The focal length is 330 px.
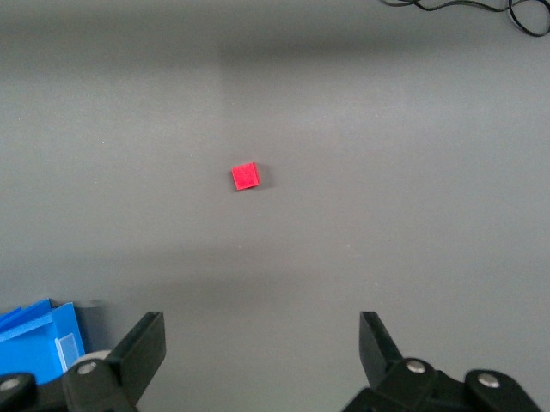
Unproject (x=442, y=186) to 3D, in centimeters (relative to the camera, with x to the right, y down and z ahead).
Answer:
(27.7, -3.5, 55.6)

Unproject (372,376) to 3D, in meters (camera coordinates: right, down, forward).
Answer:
(0.037, 0.065, 0.127)

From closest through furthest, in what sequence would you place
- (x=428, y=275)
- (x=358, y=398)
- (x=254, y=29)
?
(x=358, y=398), (x=254, y=29), (x=428, y=275)

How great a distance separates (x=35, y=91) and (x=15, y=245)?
0.906 ft

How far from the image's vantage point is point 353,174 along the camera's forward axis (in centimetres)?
55.8

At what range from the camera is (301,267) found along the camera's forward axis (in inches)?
22.97

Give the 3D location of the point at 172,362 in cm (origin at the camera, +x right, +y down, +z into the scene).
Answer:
(-19.6, 29.0, 61.7)

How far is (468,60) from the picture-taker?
527 mm

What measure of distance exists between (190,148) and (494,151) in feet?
1.661

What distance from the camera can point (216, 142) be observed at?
21.97 inches

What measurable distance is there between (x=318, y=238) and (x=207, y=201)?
201mm

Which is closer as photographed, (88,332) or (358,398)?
(358,398)

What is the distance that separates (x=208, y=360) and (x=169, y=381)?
0.088 metres

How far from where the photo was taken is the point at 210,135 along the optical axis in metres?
0.556

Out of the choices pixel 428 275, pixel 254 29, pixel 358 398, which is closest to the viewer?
pixel 358 398

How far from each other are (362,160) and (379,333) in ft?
1.504

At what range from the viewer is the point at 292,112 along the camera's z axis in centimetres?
54.8

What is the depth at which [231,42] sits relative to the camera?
53.5cm

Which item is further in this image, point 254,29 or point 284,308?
point 284,308

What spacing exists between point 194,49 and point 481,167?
1.681 feet

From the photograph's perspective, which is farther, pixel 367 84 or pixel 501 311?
pixel 501 311

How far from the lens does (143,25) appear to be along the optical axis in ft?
1.755

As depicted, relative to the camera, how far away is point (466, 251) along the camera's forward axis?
57.1 centimetres
